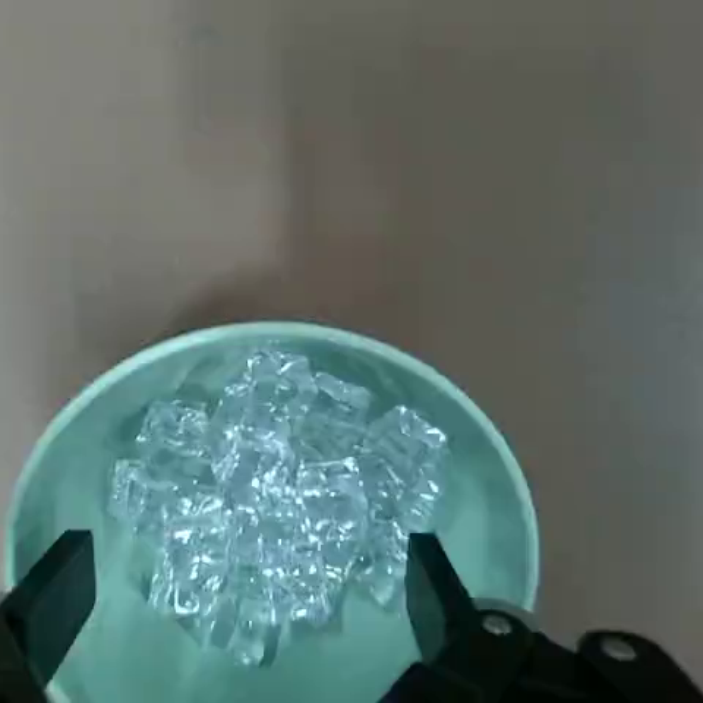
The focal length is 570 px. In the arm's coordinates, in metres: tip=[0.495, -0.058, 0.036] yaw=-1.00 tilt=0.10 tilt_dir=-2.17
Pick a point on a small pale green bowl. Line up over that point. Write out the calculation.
Small pale green bowl: pixel (54, 454)
Spot straight below the gripper: (255, 515)
Error right in the image ≈ -0.048 m
Error up in the image ≈ 0.031 m
Image right, in the arm's axes = (cos(yaw), sin(yaw)) = (cos(-1.00), sin(-1.00)) = (0.540, -0.841)
Image up, in the arm's axes = (-sin(yaw), cos(yaw)) = (0.841, 0.540)
Move = error right * image right + error up * image up = -0.048 * (0.540, -0.841) + 0.031 * (0.841, 0.540) = (0.000, 0.057) m
Target = tip + move = (0.495, -0.058) + (0.000, 0.057) = (0.495, -0.001) m
Length of the move = sqrt(0.000^2 + 0.057^2) = 0.057 m
Already lined up (within 0.02 m)? 0.057 >= 0.02, so no
